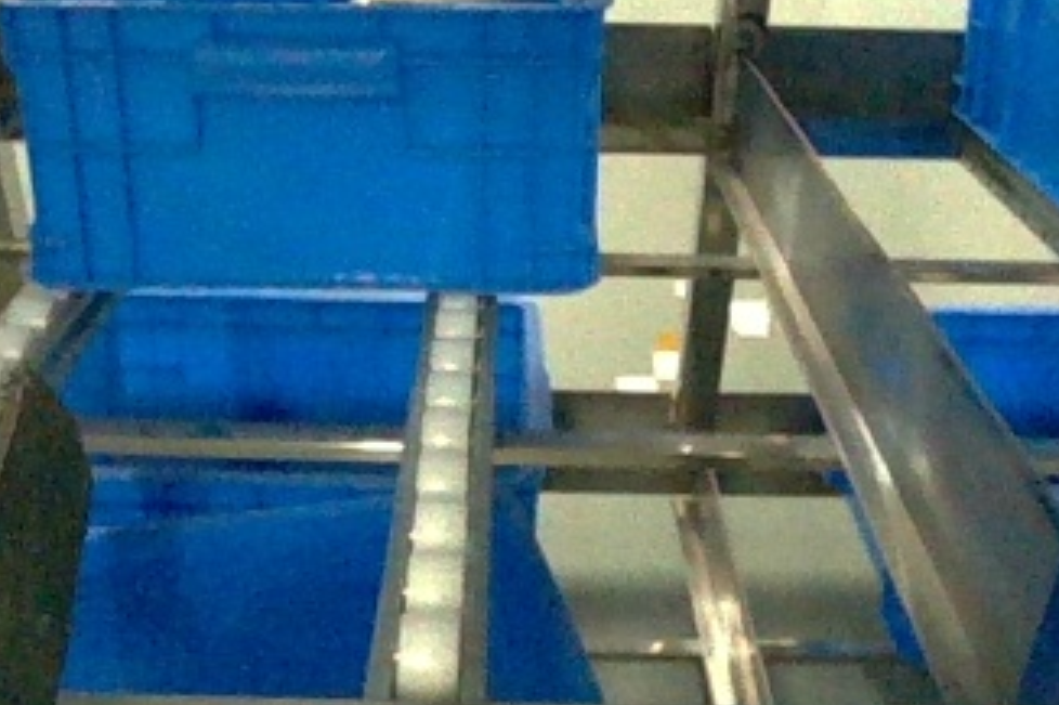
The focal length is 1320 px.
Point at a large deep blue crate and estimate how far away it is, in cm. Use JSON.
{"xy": [242, 128], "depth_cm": 68.2}
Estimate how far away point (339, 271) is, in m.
0.714
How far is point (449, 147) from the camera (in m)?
0.692
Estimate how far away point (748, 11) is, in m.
1.060
